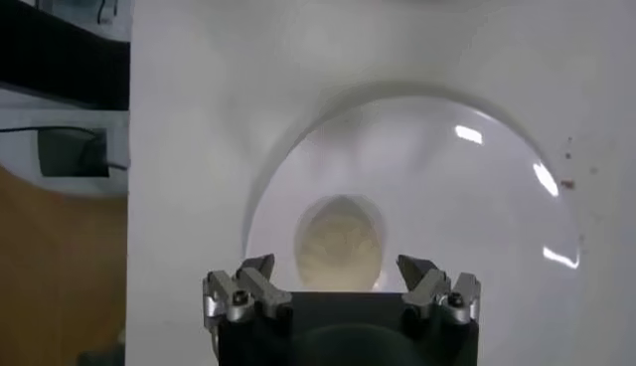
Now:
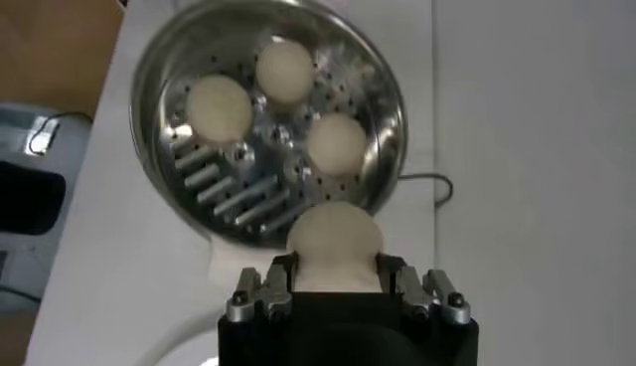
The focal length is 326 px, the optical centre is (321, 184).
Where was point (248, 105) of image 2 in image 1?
out of view
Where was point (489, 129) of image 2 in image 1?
out of view
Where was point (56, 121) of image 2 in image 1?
out of view
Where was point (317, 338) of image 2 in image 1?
on the gripper
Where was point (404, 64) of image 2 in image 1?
out of view
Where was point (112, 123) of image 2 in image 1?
out of view
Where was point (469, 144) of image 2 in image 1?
out of view
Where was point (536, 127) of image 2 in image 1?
out of view
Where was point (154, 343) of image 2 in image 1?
[284, 136]
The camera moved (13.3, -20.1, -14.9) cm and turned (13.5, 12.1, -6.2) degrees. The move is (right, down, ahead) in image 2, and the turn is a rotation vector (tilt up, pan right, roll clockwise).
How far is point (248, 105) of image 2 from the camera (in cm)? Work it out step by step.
In image 1: out of view, so can't triangulate
Estimated depth ≈ 39.0 cm
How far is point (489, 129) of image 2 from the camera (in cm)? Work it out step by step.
In image 1: out of view, so can't triangulate
Estimated depth ≈ 69.2 cm
